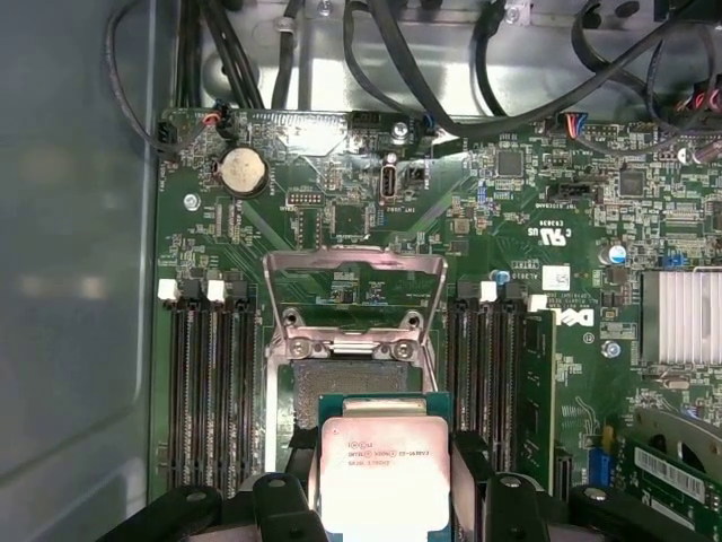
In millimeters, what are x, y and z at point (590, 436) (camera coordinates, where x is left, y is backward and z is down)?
(-108, -207, 75)

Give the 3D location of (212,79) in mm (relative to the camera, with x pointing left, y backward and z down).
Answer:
(74, -222, -99)

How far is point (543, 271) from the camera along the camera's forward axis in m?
0.208

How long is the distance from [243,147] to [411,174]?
77mm

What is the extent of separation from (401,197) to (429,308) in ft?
0.175

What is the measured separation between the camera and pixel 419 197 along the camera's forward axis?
208mm

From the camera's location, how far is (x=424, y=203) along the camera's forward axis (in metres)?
0.208

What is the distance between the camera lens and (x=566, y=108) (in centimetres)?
22.3

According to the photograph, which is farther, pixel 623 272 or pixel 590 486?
pixel 623 272

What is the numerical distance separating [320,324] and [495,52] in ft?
0.528

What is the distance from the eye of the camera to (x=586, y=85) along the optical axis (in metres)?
0.196

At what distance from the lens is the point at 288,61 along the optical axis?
0.223 metres

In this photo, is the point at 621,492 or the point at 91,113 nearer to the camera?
the point at 621,492

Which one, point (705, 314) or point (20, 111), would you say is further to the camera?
point (705, 314)

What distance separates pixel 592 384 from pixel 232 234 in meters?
0.182

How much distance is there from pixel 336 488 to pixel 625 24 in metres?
0.259

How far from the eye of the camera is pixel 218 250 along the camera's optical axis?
20.5 cm

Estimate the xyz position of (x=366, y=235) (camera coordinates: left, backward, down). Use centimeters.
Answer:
(-0.2, -20.7, -1.9)

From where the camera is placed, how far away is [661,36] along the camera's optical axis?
19.1cm

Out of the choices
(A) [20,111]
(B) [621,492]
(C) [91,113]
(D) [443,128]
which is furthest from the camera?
(D) [443,128]

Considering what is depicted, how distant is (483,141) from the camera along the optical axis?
21.0 centimetres

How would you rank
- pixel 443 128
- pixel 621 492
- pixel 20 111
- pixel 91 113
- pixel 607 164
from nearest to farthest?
pixel 621 492 < pixel 20 111 < pixel 91 113 < pixel 443 128 < pixel 607 164

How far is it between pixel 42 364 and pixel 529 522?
0.462ft
